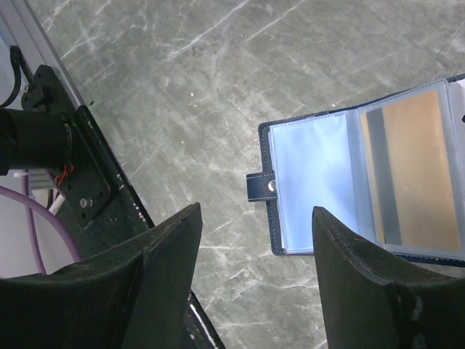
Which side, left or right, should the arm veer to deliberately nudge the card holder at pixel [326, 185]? right
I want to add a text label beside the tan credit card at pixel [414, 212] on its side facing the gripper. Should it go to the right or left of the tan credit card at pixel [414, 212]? left
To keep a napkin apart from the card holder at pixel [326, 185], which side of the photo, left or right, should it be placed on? left
